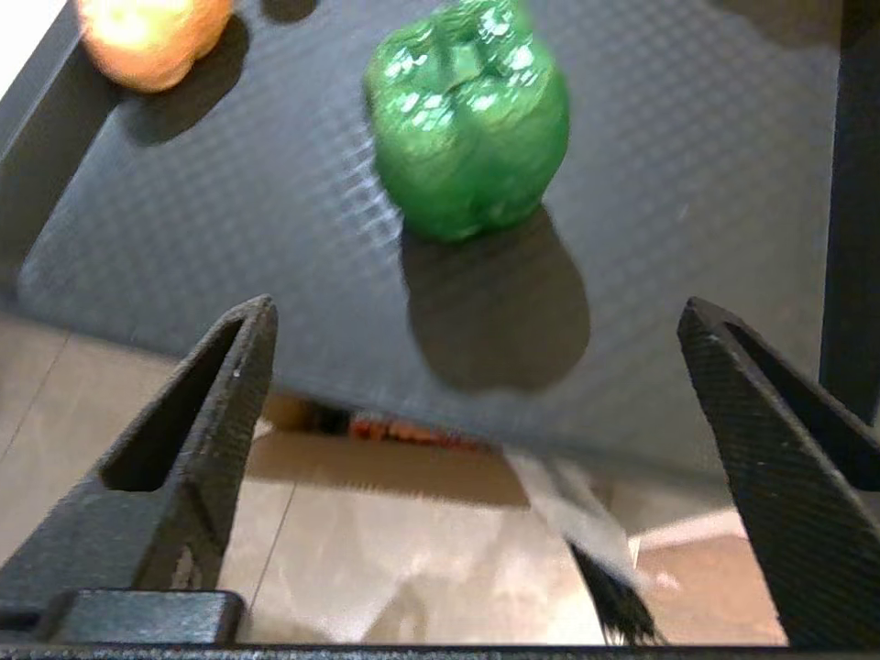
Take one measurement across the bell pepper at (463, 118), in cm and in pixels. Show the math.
True size ≈ 6.7 cm
Edges: (374, 143), (566, 91)
Apparent size = √((566 - 374)² + (143 - 91)²) = 199 px
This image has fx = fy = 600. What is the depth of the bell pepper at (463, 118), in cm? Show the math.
Distance from the camera = focal length · true size / apparent size = 600 · 6.7 / 199 = 20.2 cm
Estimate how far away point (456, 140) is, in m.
0.196
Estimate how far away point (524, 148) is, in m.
0.200
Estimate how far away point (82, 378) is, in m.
1.163
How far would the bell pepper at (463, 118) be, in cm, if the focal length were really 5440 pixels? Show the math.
Distance from the camera = focal length · true size / apparent size = 5440 · 6.7 / 199 = 183.2 cm
